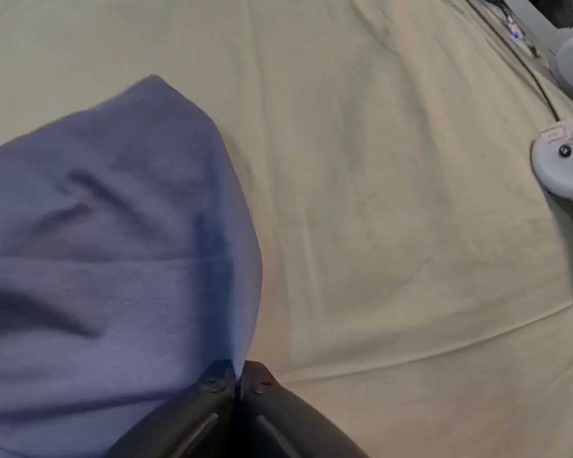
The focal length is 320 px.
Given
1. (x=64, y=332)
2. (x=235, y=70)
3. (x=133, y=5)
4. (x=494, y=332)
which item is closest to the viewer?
(x=64, y=332)

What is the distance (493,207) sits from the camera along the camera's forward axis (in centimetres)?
16.4

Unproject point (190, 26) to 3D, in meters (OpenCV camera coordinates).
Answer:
(-0.065, -0.146, 0.189)

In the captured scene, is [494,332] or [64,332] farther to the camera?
[494,332]

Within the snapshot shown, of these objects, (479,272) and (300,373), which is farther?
(479,272)

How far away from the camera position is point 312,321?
0.409 feet

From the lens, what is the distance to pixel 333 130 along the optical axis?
0.165 m

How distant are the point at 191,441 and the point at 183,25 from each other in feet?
0.792

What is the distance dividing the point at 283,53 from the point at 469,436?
9.50 inches

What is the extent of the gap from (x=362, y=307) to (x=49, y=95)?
218mm

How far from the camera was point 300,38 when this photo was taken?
0.644 ft

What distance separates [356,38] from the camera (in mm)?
207

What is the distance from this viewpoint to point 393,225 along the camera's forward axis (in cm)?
14.8

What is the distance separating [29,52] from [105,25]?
0.220 ft

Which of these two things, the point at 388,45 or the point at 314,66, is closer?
the point at 314,66

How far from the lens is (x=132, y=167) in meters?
0.134

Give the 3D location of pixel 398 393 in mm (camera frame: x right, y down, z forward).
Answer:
(49, 69, 118)

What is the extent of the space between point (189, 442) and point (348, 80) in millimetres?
199

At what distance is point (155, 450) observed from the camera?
5.5cm

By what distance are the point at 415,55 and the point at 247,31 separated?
129mm

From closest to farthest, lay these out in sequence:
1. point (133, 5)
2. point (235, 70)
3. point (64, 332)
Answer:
point (64, 332) → point (235, 70) → point (133, 5)

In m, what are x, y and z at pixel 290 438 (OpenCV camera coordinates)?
(0.002, 0.051, 0.066)

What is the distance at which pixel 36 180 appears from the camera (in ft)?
0.405
